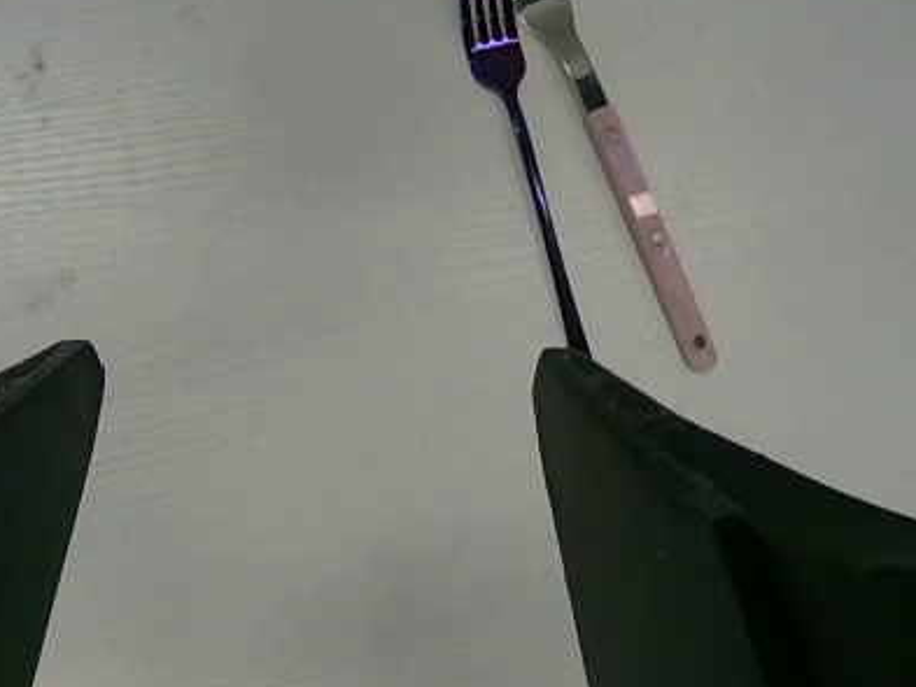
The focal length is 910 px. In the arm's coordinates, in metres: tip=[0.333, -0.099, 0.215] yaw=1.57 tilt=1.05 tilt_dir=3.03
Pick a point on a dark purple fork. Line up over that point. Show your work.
Dark purple fork: pixel (490, 36)
Spot straight below the gripper: (235, 386)
Offset right in the picture ~ 0.097 m
Offset up in the picture ~ 0.141 m
Picture right, in the arm's axes = (cos(yaw), sin(yaw)) = (cos(1.57), sin(1.57)) = (0.001, 1.000)
Picture up, in the arm's axes = (-sin(yaw), cos(yaw)) = (-1.000, 0.001)
Move = offset right * picture right + offset up * picture up = 0.097 * (0.001, 1.000) + 0.141 * (-1.000, 0.001) = (-0.141, 0.097) m
New position = tip + move = (0.333, -0.099) + (-0.141, 0.097) = (0.192, -0.002) m
Distance to move = sqrt((-0.141)**2 + 0.097**2) = 0.171 m
Lined up already (within 0.02 m)? 0.171 >= 0.02, so no
